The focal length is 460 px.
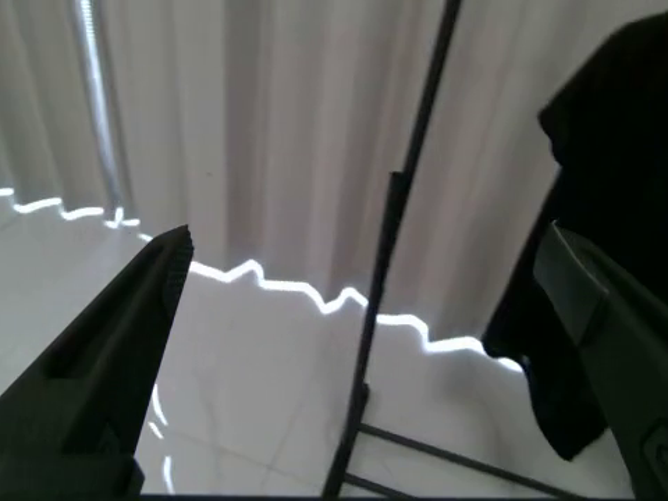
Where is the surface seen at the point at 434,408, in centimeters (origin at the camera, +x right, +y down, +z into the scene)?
(28.0, 43.8, 124.9)

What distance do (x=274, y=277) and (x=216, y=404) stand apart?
50.3cm

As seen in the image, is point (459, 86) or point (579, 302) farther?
point (459, 86)

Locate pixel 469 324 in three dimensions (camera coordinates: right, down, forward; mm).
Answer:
(435, 240, 1450)

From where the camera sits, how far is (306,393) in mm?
1233

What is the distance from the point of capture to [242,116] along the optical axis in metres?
1.276

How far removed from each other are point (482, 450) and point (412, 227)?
640 millimetres

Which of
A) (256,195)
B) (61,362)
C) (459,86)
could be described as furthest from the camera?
(256,195)

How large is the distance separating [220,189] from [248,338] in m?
0.477

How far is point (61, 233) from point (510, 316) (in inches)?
59.85

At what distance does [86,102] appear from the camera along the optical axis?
1410 millimetres

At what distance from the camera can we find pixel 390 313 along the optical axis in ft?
4.920

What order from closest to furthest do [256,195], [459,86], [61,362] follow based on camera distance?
[61,362] → [459,86] → [256,195]

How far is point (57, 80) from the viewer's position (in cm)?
139.1

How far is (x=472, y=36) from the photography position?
3.294 ft

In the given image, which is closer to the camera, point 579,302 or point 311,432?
point 579,302

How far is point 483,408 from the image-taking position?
126.8cm

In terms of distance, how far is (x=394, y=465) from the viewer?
110.5 centimetres

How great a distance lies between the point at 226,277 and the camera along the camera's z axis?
152.9cm

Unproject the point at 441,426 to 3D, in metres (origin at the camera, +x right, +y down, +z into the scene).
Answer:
(0.289, 0.472, 1.206)

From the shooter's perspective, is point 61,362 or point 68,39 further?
point 68,39

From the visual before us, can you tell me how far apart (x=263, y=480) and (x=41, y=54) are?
54.17 inches

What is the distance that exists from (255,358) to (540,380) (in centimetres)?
77.2
